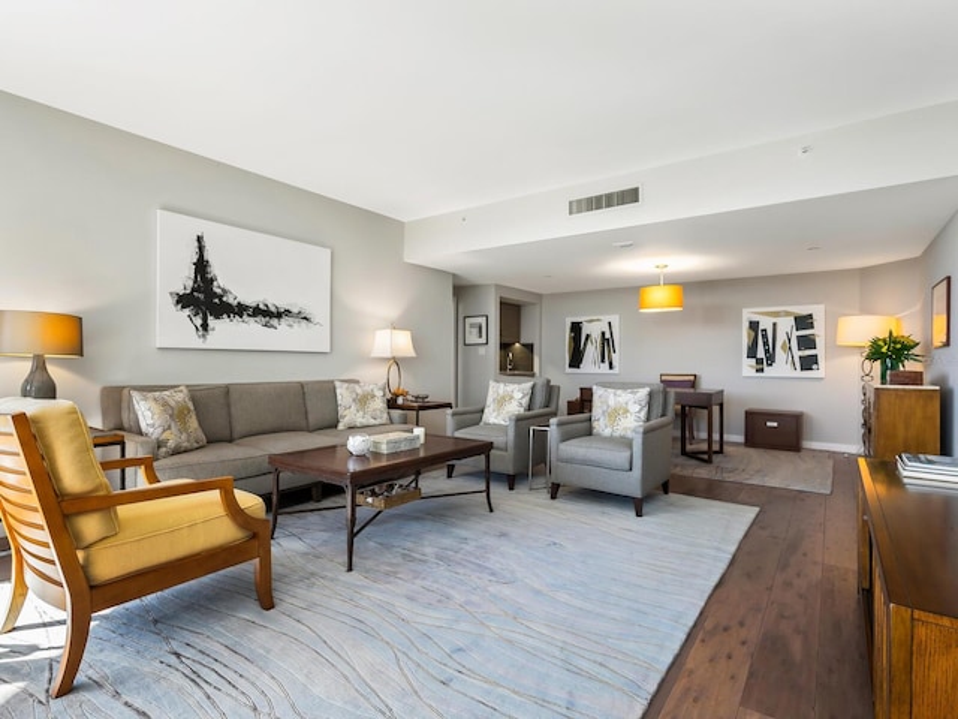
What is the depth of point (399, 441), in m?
3.289
